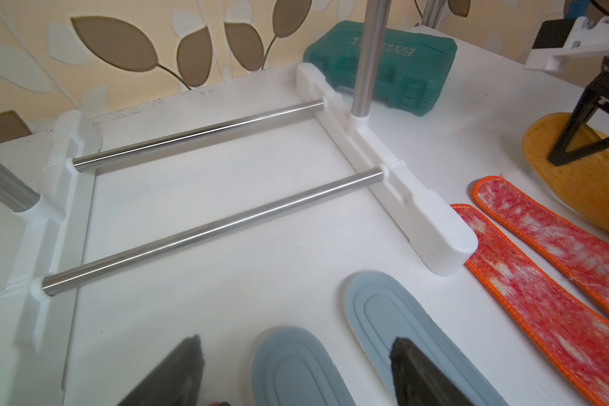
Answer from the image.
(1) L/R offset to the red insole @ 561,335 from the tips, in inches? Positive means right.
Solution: +8.9
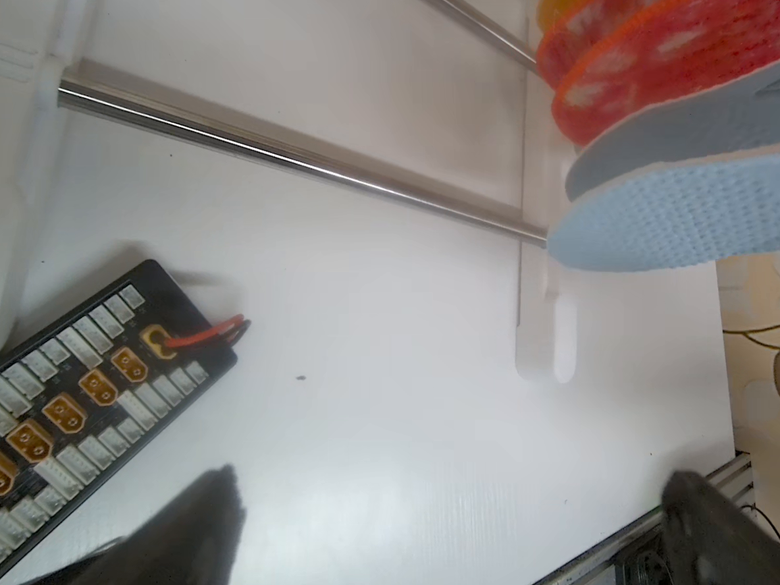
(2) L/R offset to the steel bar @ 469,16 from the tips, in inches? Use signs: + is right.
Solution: +0.6
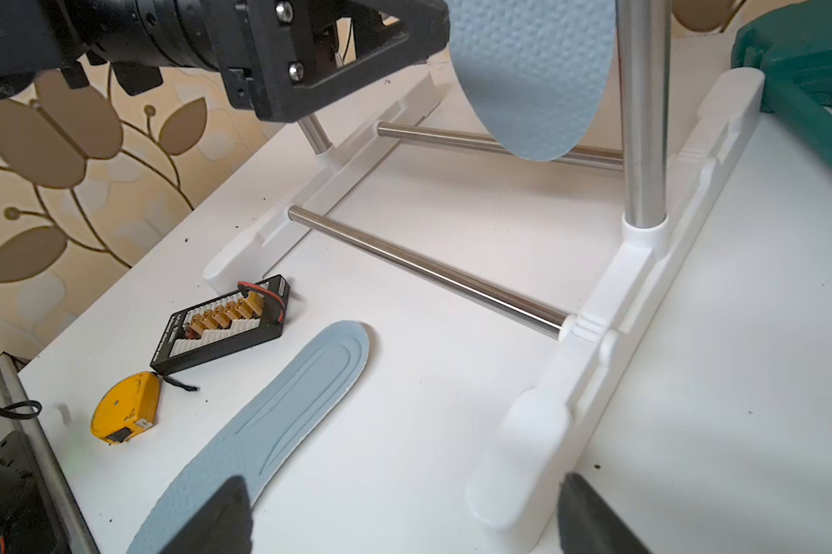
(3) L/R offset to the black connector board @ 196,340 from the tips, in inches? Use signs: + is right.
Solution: -8.3
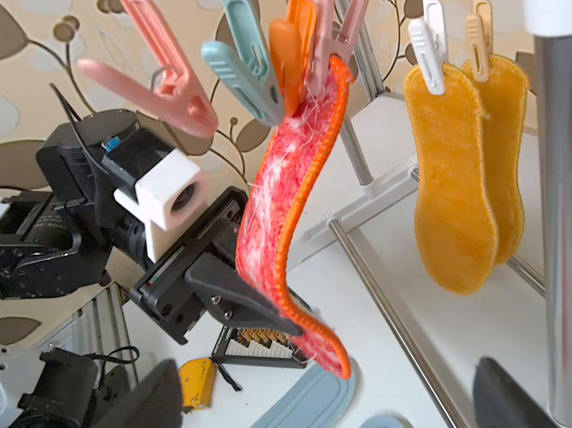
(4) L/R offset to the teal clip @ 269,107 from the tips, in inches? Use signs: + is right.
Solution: -1.1
